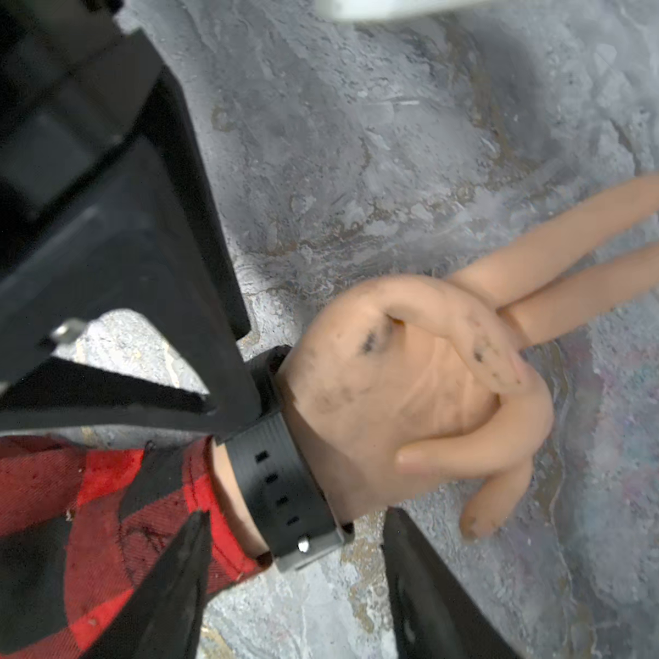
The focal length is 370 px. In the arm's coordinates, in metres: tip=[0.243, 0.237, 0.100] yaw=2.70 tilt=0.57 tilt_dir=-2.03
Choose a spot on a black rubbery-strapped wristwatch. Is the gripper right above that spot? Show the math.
Black rubbery-strapped wristwatch: at (295, 520)
Going straight down, the gripper lands at: (301, 508)
Offset right in the picture ~ -0.002 m
Offset up in the picture ~ -0.004 m
Picture right, in the arm's axes = (cos(yaw), sin(yaw)) = (cos(2.70), sin(2.70)) = (-0.904, 0.427)
Picture up, in the arm's axes = (-sin(yaw), cos(yaw)) = (-0.427, -0.904)
Move = offset right * picture right + offset up * picture up = -0.002 * (-0.904, 0.427) + (-0.004) * (-0.427, -0.904) = (0.004, 0.003) m
Goal = tip + move = (0.243, 0.237) + (0.004, 0.003) = (0.247, 0.240) m
Length of the move = sqrt(0.004**2 + 0.003**2) = 0.005 m
Lined up (within 0.02 m)? 0.005 < 0.02, so yes
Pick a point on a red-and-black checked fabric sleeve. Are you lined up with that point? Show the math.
Red-and-black checked fabric sleeve: at (13, 541)
Going straight down, the gripper lands at: (301, 508)
Offset right in the picture ~ -0.109 m
Offset up in the picture ~ -0.023 m
Picture right, in the arm's axes = (cos(yaw), sin(yaw)) = (cos(2.70), sin(2.70)) = (-0.904, 0.427)
Picture up, in the arm's axes = (-sin(yaw), cos(yaw)) = (-0.427, -0.904)
Move = offset right * picture right + offset up * picture up = -0.109 * (-0.904, 0.427) + (-0.023) * (-0.427, -0.904) = (0.108, -0.026) m
Goal = tip + move = (0.243, 0.237) + (0.108, -0.026) = (0.351, 0.211) m
Length of the move = sqrt(0.108**2 + (-0.026)**2) = 0.111 m
Lined up (within 0.02 m)? 0.111 >= 0.02, so no
